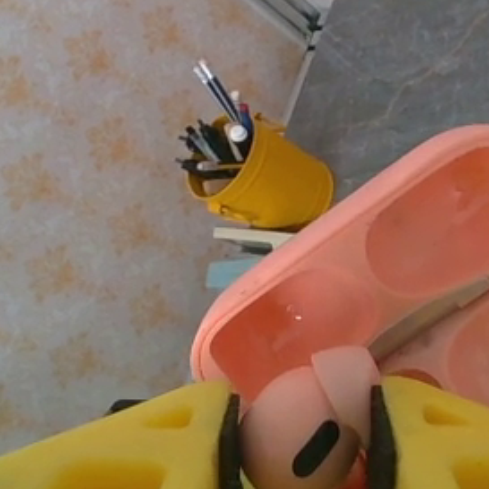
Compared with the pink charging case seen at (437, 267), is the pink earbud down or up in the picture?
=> Down.
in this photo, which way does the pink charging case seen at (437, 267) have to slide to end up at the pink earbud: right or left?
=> Left.
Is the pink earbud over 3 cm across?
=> Nope.
